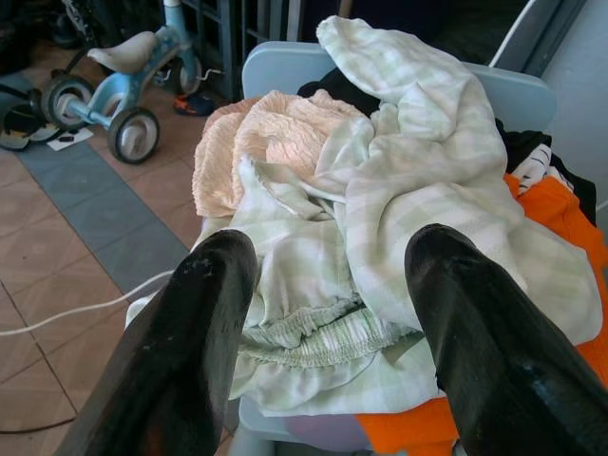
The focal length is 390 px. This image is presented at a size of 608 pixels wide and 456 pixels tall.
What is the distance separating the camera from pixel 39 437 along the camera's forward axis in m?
0.771

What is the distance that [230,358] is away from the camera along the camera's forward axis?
8.2cm

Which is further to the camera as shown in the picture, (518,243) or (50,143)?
(50,143)

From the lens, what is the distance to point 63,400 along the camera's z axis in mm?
805

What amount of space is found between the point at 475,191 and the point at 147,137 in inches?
44.30

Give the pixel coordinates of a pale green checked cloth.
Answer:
[418,180]

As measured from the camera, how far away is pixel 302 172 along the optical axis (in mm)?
282

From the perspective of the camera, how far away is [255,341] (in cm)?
20.3

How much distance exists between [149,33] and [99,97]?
25.0 centimetres

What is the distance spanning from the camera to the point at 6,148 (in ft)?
3.778

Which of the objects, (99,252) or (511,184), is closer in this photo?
(511,184)

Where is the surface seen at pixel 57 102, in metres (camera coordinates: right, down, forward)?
(-0.763, -0.386, 1.162)

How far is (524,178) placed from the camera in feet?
1.111

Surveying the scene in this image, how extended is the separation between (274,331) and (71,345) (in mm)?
864

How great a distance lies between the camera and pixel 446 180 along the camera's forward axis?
252 mm

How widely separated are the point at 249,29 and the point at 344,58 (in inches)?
39.19

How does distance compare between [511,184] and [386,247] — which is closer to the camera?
[386,247]

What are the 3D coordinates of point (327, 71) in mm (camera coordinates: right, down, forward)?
(21, -179, 437)
